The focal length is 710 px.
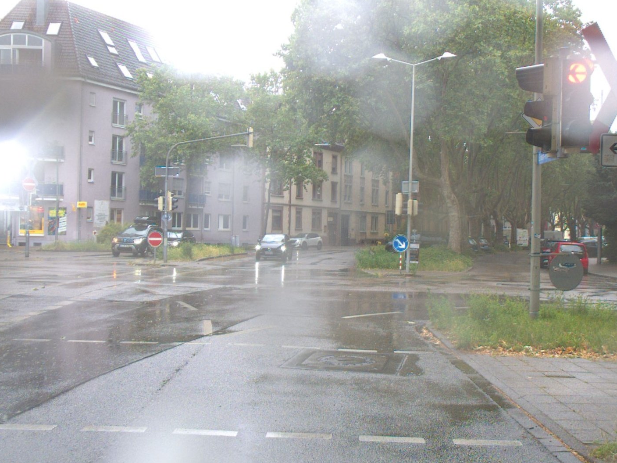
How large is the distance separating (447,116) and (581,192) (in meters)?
28.4

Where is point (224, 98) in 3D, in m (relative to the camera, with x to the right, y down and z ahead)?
(-6.49, -9.75, 54.72)

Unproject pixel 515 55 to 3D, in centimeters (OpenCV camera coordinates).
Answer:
(215, -174, 730)

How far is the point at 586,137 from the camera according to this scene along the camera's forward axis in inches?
279

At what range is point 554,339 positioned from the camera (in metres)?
9.47

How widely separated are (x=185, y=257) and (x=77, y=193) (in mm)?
21246

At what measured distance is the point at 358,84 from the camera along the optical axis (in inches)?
1345

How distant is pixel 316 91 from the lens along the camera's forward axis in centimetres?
3721

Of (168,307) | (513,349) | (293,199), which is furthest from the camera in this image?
(293,199)

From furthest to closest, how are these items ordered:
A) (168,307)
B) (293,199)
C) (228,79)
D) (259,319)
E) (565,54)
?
(293,199), (228,79), (168,307), (259,319), (565,54)

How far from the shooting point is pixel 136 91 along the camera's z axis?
57.3 meters

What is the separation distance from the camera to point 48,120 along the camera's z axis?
5242 cm

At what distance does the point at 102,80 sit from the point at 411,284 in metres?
35.8

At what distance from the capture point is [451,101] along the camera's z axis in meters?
34.6

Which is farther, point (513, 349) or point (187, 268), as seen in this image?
point (187, 268)

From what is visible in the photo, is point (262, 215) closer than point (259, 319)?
No

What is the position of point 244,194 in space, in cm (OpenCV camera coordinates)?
(-635, -354, 7050)

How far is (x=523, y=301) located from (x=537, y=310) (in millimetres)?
570

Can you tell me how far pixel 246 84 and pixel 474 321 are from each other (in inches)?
1949

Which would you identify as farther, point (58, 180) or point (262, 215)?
point (262, 215)

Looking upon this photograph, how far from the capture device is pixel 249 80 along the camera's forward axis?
6594 cm

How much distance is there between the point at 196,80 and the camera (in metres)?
53.7

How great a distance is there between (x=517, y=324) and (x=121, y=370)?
5820mm
